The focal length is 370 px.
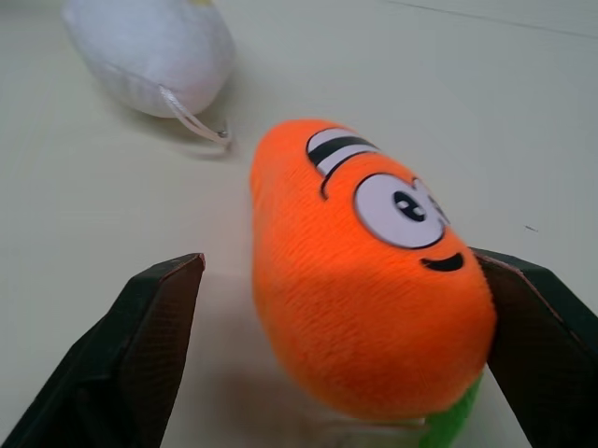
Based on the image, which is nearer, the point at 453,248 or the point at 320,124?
the point at 453,248

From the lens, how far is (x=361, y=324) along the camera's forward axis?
73mm

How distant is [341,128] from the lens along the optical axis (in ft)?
0.40

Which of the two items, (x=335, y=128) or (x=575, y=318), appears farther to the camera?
(x=335, y=128)

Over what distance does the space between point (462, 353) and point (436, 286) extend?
0.62 inches

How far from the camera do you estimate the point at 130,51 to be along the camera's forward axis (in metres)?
0.13

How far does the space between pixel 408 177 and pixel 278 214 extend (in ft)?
0.12

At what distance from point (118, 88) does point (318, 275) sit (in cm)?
11.1

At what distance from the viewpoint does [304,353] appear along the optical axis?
0.251ft

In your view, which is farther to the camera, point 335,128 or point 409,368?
point 335,128

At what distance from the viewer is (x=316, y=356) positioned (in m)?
0.07

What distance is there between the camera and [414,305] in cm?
7.4

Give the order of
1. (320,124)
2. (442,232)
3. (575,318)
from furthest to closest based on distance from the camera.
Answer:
(320,124), (442,232), (575,318)

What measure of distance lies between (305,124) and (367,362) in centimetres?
7.8

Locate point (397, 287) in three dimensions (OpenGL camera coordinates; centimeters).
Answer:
(2.1, -1.3, -7.5)

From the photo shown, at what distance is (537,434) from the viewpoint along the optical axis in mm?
67

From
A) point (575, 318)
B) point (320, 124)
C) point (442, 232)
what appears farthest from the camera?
point (320, 124)

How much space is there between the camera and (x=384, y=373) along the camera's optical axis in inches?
2.80

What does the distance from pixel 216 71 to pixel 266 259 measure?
0.289 ft

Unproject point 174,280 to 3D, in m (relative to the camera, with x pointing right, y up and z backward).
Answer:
(-0.026, -0.012, -0.080)

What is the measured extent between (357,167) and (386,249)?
27 mm

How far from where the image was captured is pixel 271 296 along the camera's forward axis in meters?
0.08

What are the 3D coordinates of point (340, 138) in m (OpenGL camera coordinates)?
(0.014, 0.026, -0.111)
